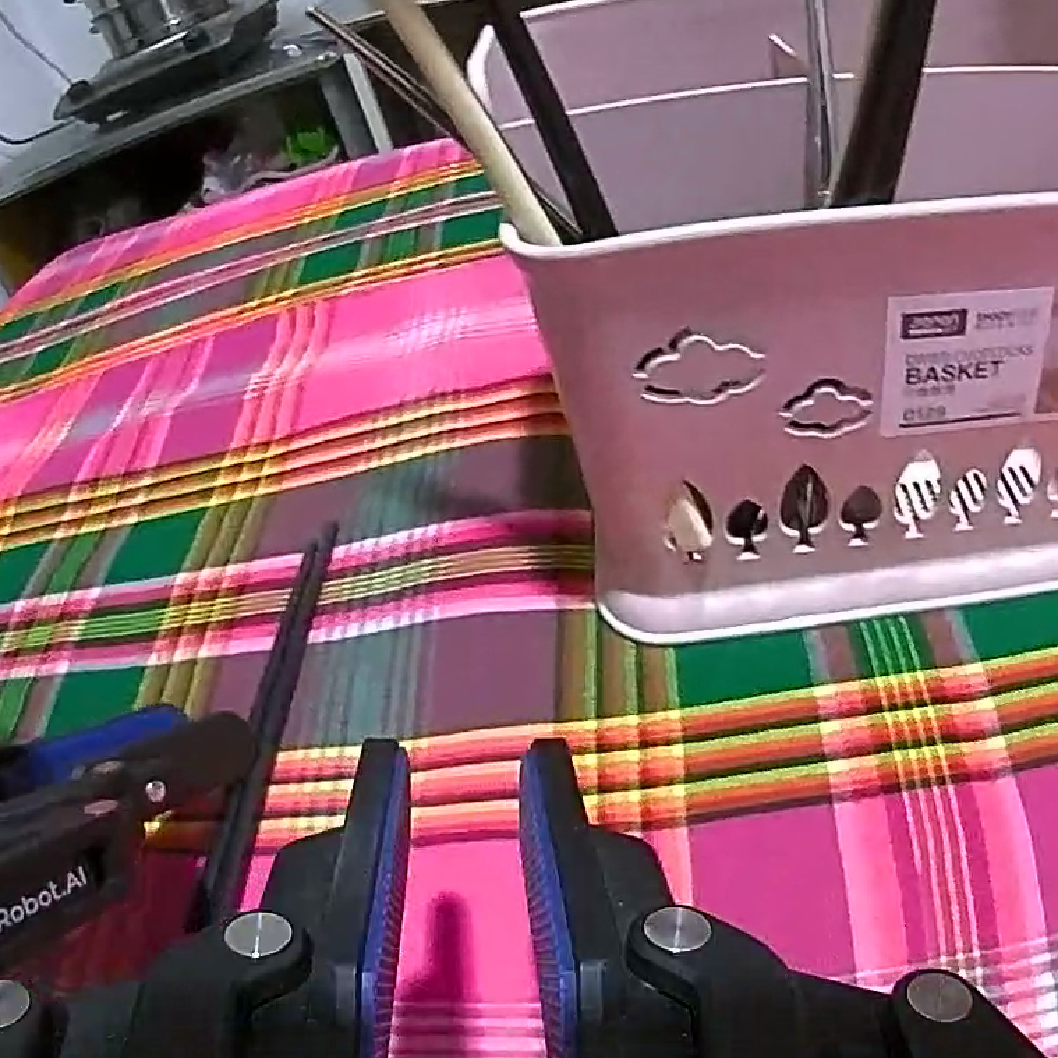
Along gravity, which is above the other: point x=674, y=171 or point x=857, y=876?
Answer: Point x=674, y=171 is higher.
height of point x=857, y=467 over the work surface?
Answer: Its height is 4.6 cm.
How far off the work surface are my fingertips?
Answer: The drop is 6.4 cm.
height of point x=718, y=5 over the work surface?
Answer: It's 12.8 cm up.
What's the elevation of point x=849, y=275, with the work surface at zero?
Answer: It's 9.5 cm up.
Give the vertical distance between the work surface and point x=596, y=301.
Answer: It's 9.6 cm up.
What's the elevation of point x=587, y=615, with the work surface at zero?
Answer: It's 0.0 cm up.
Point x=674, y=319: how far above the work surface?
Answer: Its height is 8.9 cm.
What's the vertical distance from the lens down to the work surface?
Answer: The camera is at 17.7 cm.
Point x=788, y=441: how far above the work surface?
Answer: Its height is 5.5 cm.
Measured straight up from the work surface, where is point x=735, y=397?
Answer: Its height is 6.9 cm.
